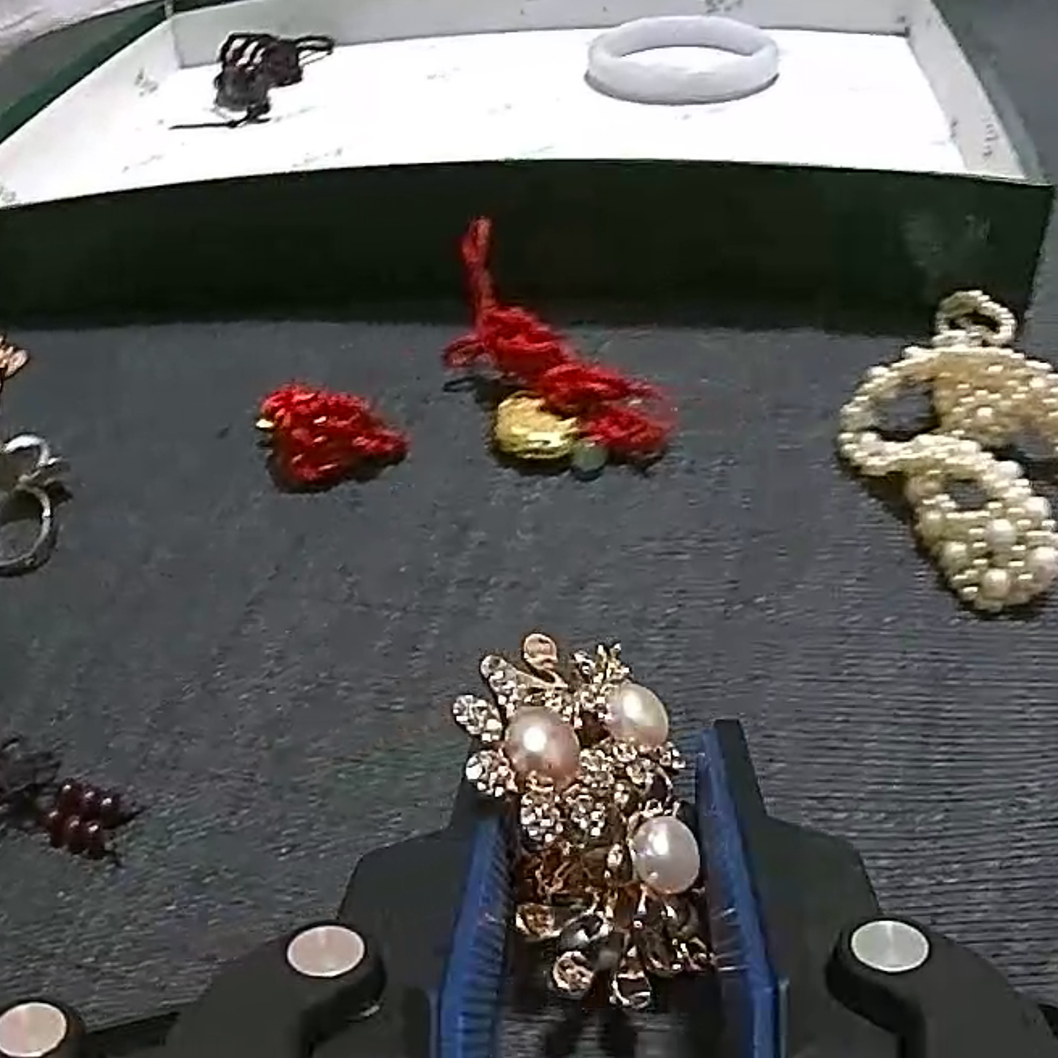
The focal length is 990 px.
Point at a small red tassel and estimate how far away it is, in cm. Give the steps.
Position in the image: (326, 433)
Opposite edges: (317, 388), (347, 480)
Size in the image = √((347 − 317)² + (480 − 388)²) = 97 px
Physical size ≈ 1.9 cm
Distance = focal length × physical size / size in the image = 990 × 1.9 / 97 = 19.4 cm
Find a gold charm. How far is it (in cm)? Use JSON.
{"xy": [534, 431], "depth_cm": 18.2}
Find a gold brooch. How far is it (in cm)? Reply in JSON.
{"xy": [597, 808], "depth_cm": 10.9}
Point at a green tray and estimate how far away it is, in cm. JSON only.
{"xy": [436, 236], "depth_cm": 21.3}
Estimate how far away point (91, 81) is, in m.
0.328
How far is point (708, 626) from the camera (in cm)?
15.6
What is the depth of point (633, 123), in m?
0.291
